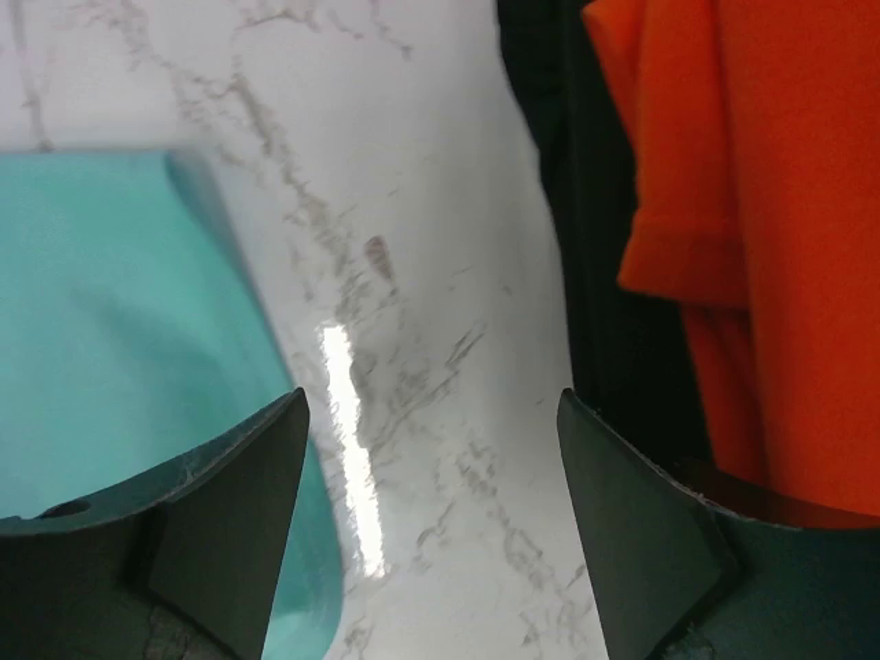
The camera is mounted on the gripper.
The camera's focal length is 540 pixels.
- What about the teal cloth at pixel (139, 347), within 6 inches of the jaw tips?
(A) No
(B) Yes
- (B) Yes
